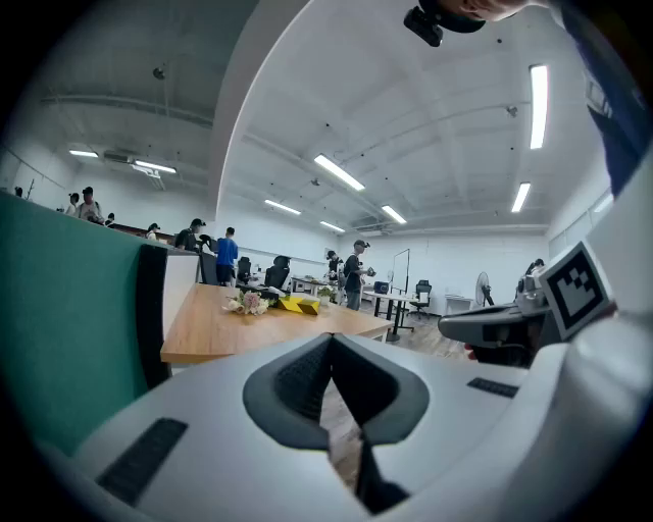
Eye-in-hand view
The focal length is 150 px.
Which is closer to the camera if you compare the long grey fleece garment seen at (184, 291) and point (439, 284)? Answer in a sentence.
I can't find the long grey fleece garment in this picture.
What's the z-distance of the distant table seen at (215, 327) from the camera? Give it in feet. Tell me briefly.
Depth: 1.3 ft.
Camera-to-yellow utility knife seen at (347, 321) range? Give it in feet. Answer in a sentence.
I don't see the yellow utility knife anywhere in the frame.
